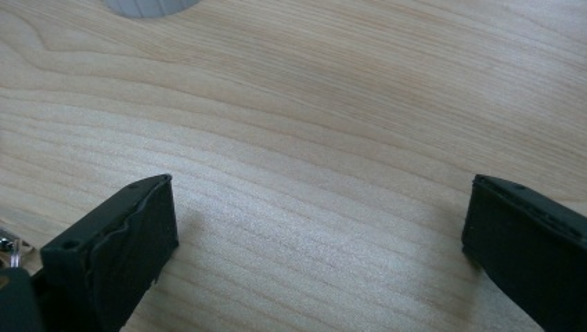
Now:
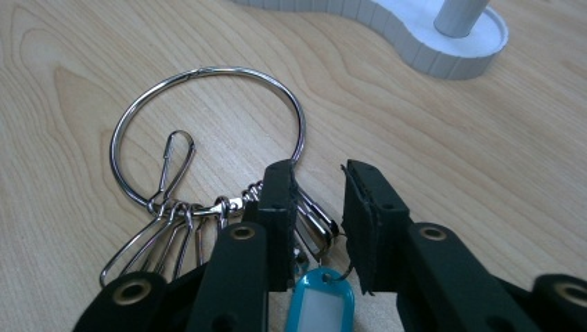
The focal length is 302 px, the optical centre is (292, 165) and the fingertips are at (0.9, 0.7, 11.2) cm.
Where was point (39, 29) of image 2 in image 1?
out of view
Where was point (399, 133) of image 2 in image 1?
[113, 94]
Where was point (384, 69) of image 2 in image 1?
[92, 30]
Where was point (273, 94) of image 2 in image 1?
out of view
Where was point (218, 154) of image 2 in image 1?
out of view
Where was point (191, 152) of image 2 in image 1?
out of view
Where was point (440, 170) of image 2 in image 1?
[163, 115]
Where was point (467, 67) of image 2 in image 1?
out of view
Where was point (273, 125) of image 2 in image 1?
out of view
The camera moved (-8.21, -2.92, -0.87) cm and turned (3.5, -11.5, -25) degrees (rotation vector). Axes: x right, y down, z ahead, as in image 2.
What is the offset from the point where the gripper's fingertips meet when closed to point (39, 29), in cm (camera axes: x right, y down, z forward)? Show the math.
Same point in image 1: out of view, so can't triangulate
Depth: about 17.5 cm
Right of the camera: about -14.8 cm
Down from the camera: about -8.0 cm
Offset = (right, down, depth) - fingertips = (-14.8, -8.0, 17.5) - (0.9, 0.7, 11.2) = (-15.7, -8.7, 6.3) cm
Is that point where the fingertips would close? no
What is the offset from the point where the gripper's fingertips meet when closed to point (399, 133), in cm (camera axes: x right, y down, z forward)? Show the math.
Same point in image 1: (113, 94)
Lens distortion: small
Without the rotation = (113, 94) rotated by (-3.5, 11.5, 25) degrees = (225, 68)
Shift in x = 225 - 399 = -174 px
Pixels from centre = 225 - 292 = -67 px
Depth = (focal length * move right - pixels from centre * move ahead) / shift = (302 * (-8.21) - (-67) * (-0.87)) / (-174) = (-2479.42 - 58.29) / (-174) = -2537.71 / (-174) = 14.6 cm
Right of the camera = (x - centre x) * depth / focal length = (399 - 292) * 14.6 / 302 = 5.2 cm
Down from the camera = (y - centre y) * depth / focal length = (133 - 165) * 14.6 / 302 = -1.5 cm
Offset = (right, down, depth) - fingertips = (5.2, -1.5, 14.6) - (0.9, 0.7, 11.2) = (4.3, -2.2, 3.4) cm
Is that point where the fingertips would close? no
